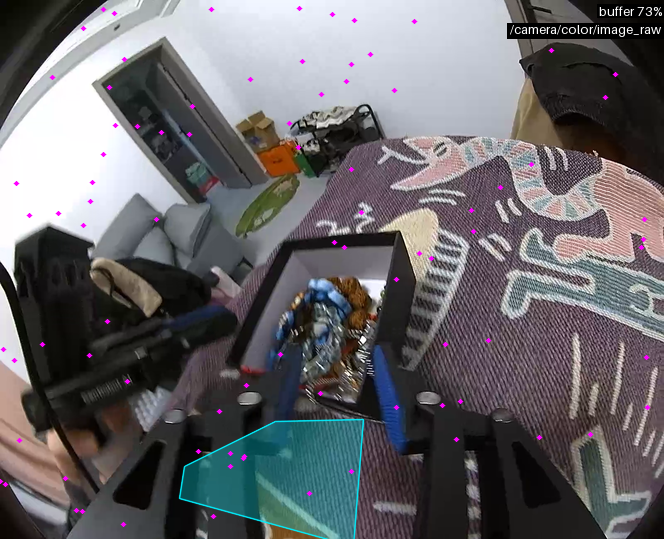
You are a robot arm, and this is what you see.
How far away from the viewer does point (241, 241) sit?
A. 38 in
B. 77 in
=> B
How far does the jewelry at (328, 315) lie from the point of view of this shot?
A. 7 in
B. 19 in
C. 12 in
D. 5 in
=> A
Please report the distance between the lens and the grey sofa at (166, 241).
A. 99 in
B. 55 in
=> B
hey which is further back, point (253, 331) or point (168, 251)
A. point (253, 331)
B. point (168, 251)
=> B
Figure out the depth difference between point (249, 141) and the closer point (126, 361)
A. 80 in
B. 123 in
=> A
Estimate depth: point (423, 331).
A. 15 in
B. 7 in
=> B
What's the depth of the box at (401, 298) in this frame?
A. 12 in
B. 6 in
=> B
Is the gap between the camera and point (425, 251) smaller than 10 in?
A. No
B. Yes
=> B
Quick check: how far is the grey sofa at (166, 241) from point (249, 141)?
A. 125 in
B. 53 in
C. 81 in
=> B
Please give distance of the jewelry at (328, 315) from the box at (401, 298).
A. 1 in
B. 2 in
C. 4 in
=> B
